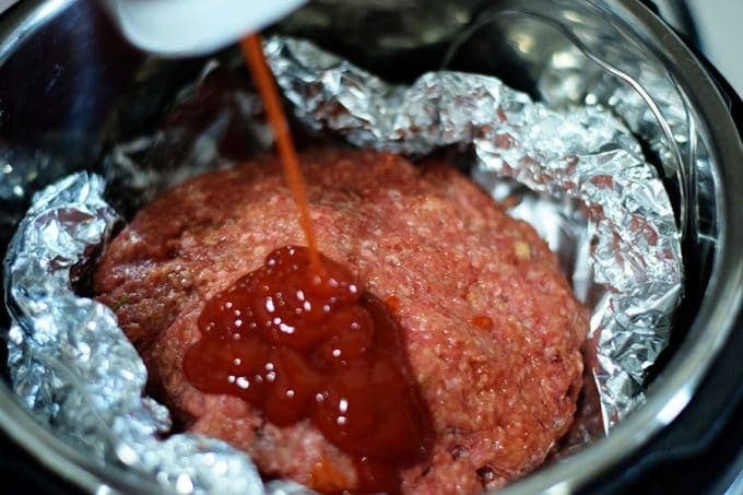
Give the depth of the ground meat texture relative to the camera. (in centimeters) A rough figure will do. Approximately 45 cm
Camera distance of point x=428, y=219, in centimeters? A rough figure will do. Approximately 47 cm
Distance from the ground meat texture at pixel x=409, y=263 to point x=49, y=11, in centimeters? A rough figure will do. Approximately 14 cm
